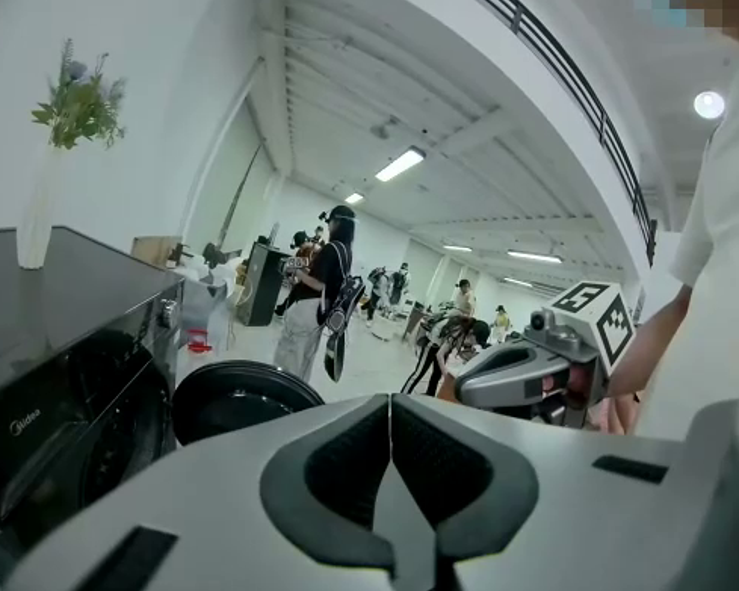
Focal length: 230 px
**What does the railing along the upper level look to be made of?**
Dark painted metal

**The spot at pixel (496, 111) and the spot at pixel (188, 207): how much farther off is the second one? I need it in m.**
approximately 0.22 meters

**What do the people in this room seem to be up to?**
Probably recording handheld gripper demonstrations

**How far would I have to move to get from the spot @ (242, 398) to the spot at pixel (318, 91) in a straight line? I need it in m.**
approximately 2.88 meters

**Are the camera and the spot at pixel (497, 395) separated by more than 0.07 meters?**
yep

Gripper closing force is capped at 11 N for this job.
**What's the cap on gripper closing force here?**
The closing force is capped at 11 N.

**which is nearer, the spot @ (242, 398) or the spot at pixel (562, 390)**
the spot at pixel (562, 390)

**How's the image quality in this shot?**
Wide-angle distortion, a bit soft

